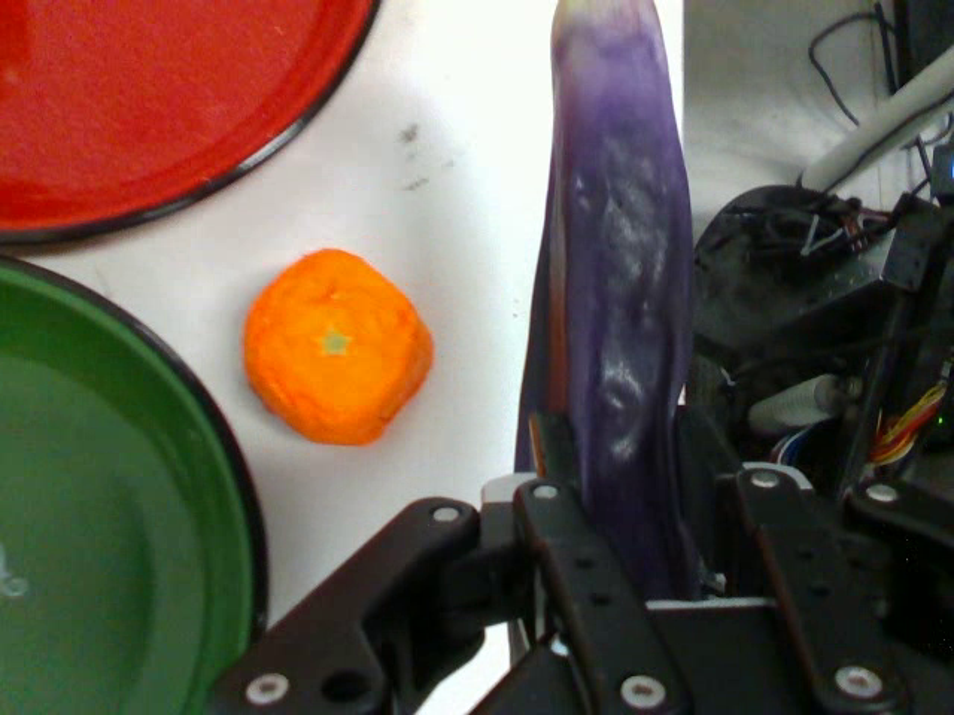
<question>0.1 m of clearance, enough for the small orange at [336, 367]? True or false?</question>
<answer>true</answer>
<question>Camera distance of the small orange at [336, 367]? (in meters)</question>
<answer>0.270 m, roughly.</answer>
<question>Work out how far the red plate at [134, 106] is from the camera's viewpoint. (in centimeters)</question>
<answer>31.5 cm, roughly.</answer>
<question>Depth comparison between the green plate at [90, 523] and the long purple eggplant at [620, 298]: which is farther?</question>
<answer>The green plate, I'd say.</answer>
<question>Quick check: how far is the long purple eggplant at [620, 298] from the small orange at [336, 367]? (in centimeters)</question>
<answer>11.4 cm</answer>
